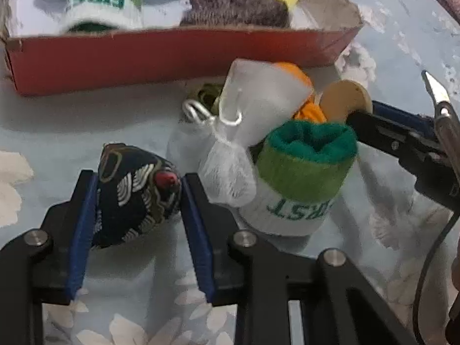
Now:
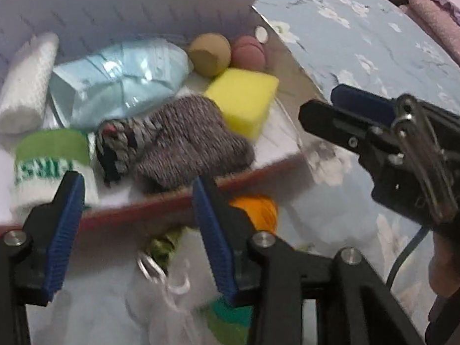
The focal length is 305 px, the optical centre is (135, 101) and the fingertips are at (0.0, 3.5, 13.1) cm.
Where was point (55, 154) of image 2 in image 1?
out of view
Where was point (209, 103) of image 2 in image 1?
out of view
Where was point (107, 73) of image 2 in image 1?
out of view
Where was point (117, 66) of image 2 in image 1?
out of view
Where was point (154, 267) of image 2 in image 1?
[201, 111]
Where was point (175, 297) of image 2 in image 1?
[228, 130]
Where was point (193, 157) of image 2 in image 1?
[237, 10]
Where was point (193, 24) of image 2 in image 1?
out of view
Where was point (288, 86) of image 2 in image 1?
out of view
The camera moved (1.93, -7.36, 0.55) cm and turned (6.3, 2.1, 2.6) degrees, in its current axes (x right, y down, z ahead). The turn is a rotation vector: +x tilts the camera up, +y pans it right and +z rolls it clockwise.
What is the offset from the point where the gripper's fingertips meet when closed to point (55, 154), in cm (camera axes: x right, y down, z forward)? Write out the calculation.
In image 1: out of view, so can't triangulate
Depth ≈ 17.1 cm
Right of the camera ≈ -4.7 cm
Down from the camera ≈ 3.1 cm
From the fingertips = (right, down, depth) - fingertips = (-4.7, 3.1, 17.1) - (0.0, 3.5, 13.1) = (-4.7, -0.4, 4.0) cm
Between the fingers? no
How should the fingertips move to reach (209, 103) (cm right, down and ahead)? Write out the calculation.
In image 1: out of view, so can't triangulate
Depth ≈ 21.2 cm
Right of the camera = (x - centre x) × depth / focal length = (209 - 135) × 21.2 / 305 = 5.1 cm
Down from the camera = (y - centre y) × depth / focal length = (103 - 101) × 21.2 / 305 = 0.1 cm
From the fingertips = (right, down, depth) - fingertips = (5.1, 0.1, 21.2) - (0.0, 3.5, 13.1) = (5.1, -3.4, 8.1) cm
Between the fingers? no
